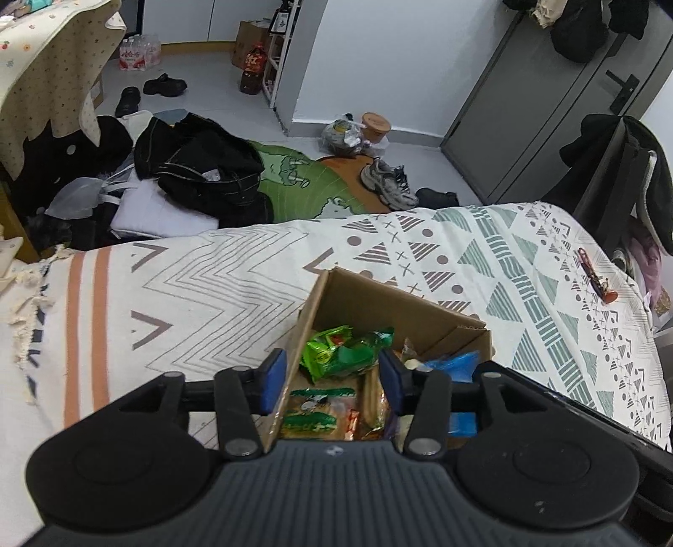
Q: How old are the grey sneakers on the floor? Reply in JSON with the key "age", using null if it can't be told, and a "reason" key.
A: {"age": null, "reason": "The photo doesn't show how old the sneakers are."}
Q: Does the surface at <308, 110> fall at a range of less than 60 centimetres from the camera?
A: no
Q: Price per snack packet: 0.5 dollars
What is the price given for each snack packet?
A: 0.5 dollars
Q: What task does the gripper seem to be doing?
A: Picking packets from a box
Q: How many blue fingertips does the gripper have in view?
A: There are two blue fingertips in view.
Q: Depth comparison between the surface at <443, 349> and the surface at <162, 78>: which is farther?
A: the surface at <162, 78>
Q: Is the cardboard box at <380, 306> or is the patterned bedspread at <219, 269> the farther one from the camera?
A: the patterned bedspread
